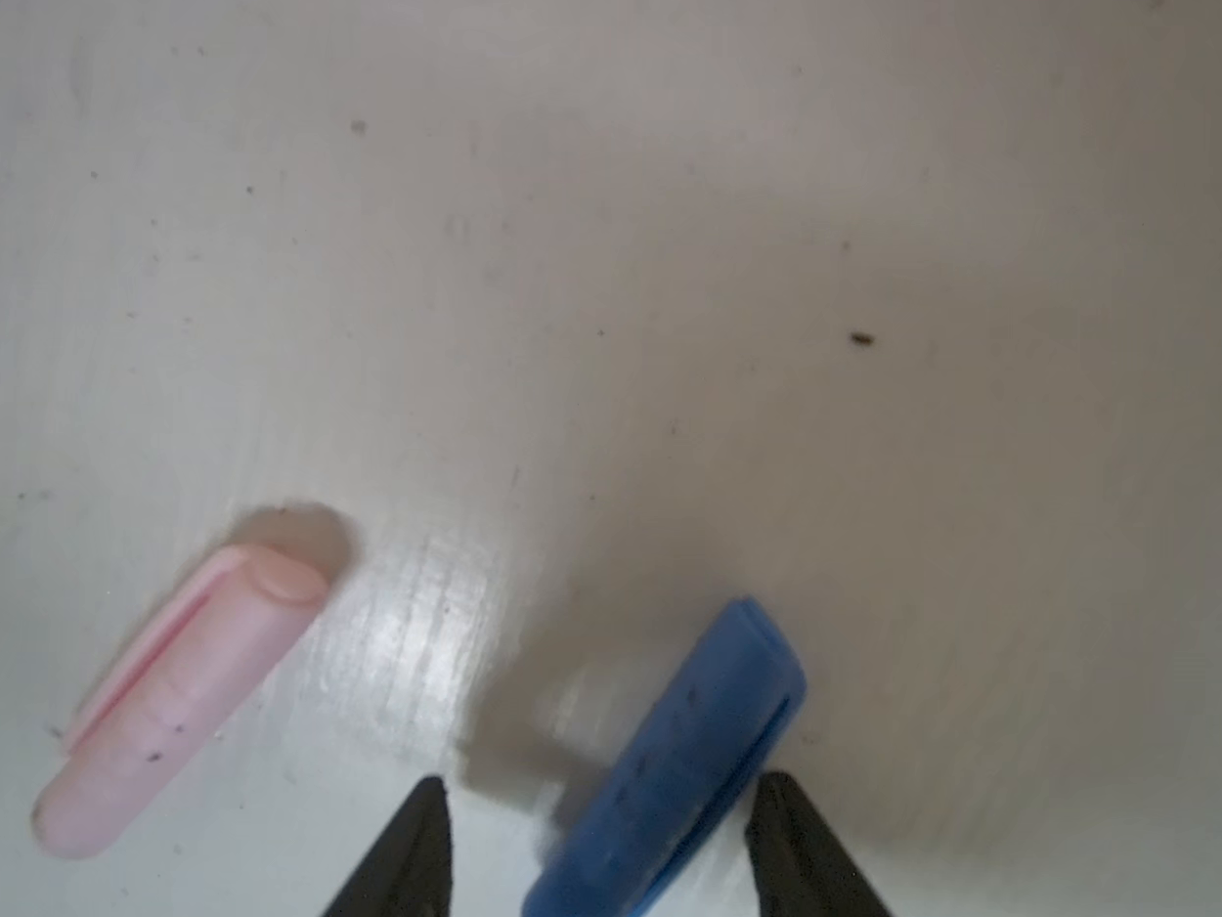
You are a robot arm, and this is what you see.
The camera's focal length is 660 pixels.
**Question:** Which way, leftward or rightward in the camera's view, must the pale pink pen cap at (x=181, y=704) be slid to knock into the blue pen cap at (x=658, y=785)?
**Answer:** rightward

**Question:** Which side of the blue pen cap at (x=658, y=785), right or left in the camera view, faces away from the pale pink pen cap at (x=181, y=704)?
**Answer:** right

